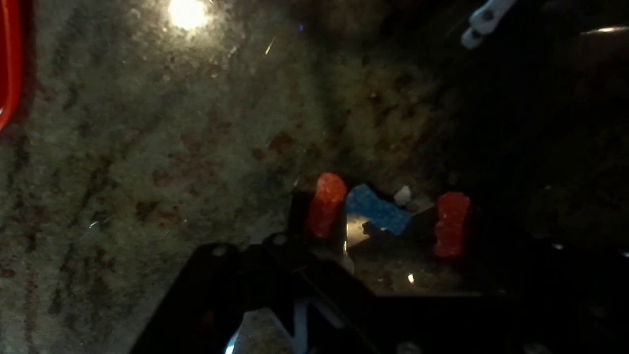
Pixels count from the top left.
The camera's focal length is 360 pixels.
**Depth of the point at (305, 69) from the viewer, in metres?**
Roughly 0.143 m

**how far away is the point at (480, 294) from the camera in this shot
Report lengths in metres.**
Roughly 0.176 m

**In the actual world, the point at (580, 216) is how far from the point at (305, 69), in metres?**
Roughly 0.135 m

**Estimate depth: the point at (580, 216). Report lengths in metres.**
Roughly 0.158 m

